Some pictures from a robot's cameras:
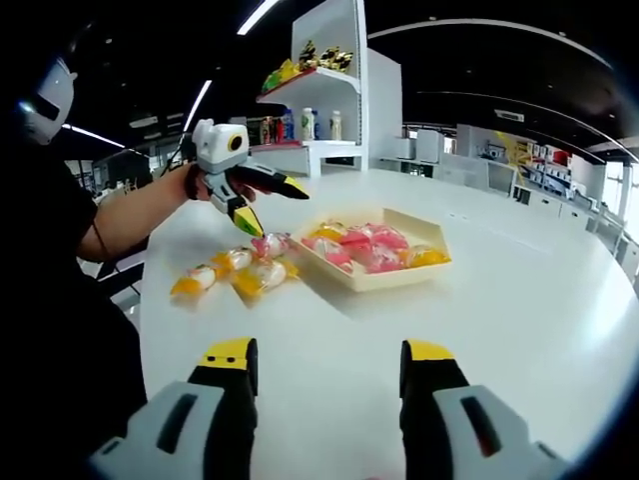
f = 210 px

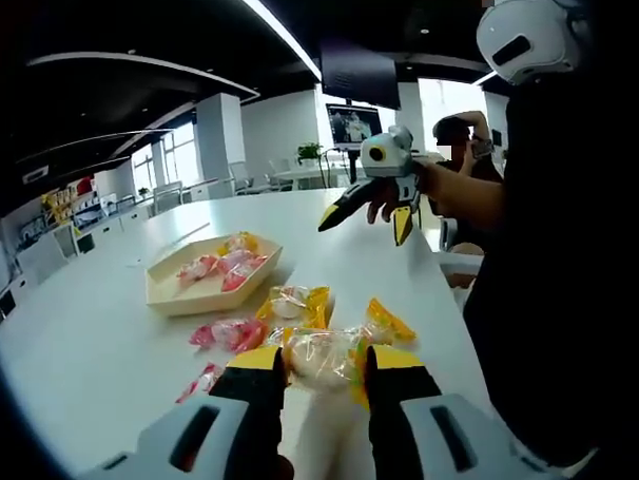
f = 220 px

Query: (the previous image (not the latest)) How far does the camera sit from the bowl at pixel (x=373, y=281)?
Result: ~19.2 centimeters
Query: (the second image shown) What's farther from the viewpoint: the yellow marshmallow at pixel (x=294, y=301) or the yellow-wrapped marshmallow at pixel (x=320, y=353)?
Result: the yellow marshmallow
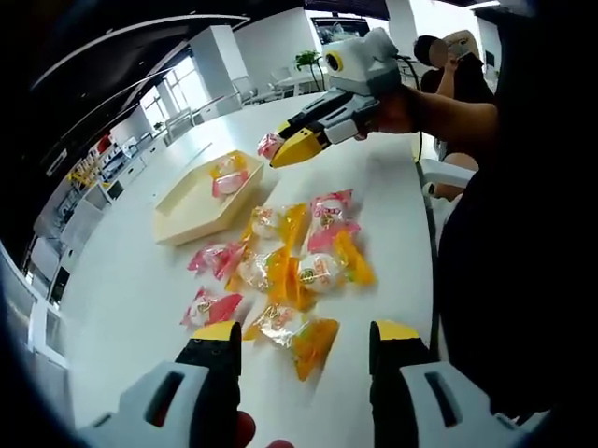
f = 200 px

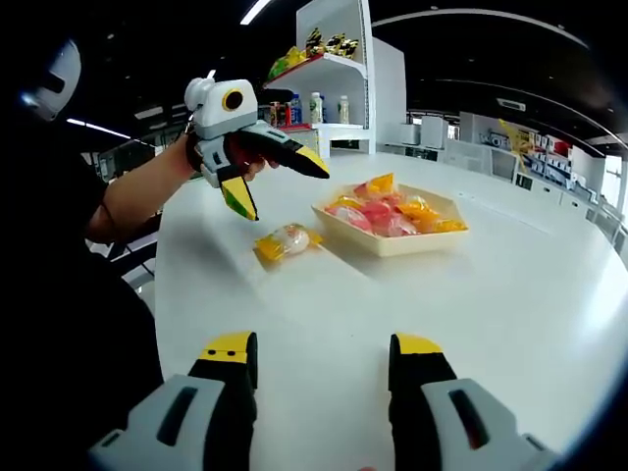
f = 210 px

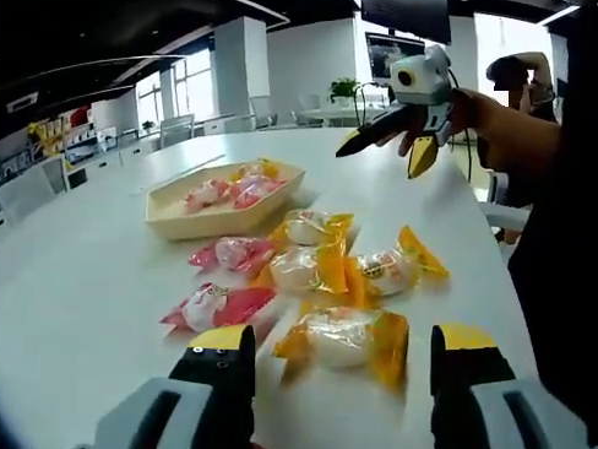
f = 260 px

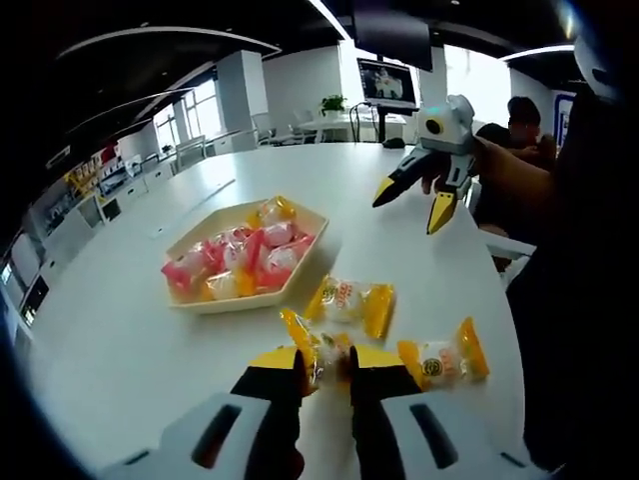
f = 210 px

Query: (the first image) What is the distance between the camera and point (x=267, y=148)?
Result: ~106.5 centimeters
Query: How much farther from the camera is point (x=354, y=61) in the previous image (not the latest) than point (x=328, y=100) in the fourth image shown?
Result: 277.6 centimeters
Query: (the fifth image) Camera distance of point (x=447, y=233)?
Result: ~20.6 centimeters
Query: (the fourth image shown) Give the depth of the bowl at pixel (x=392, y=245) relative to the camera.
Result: ~19.2 centimeters
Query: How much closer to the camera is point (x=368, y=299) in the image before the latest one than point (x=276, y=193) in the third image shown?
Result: 12.1 centimeters
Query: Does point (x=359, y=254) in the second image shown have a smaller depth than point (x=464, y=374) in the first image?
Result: no
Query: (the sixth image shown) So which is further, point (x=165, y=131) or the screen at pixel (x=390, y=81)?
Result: point (x=165, y=131)
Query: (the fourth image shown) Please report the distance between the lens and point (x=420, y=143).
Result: ~216.7 centimeters
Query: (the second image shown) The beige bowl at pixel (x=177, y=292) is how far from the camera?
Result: ~25.5 centimeters
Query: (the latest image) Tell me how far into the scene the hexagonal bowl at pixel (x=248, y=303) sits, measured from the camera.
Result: ~16.2 centimeters
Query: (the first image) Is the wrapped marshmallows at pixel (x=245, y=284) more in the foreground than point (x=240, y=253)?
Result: yes
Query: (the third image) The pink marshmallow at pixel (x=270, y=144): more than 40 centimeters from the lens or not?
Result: no
